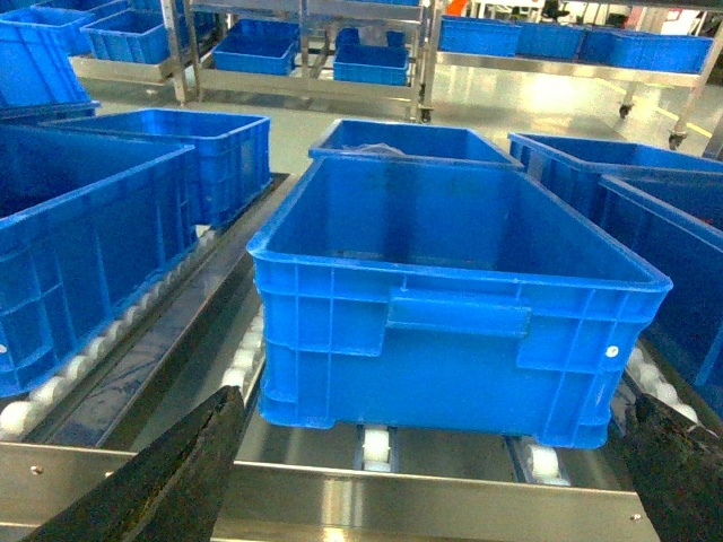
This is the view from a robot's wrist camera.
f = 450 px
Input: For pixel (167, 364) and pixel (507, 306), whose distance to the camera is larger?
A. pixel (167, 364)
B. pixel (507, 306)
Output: A
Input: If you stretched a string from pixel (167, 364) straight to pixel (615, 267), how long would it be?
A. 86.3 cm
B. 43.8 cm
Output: B
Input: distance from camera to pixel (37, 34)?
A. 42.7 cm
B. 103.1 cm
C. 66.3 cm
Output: B
